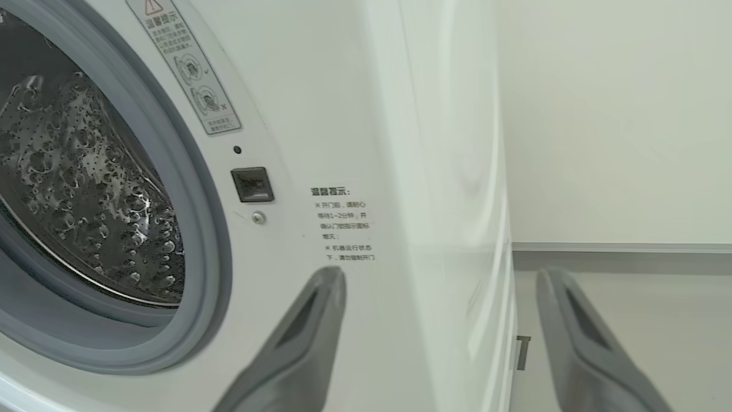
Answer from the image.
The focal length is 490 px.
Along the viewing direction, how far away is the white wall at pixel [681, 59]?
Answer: The depth is 71.2 centimeters.
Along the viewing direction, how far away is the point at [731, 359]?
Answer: The depth is 64.5 centimeters.
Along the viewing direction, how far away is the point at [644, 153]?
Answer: The depth is 77.6 centimeters.
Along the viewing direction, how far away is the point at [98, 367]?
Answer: The depth is 42.5 centimeters.
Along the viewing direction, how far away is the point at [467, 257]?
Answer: The depth is 40.5 centimeters.
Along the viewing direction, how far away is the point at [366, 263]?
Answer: The depth is 27.1 centimeters.
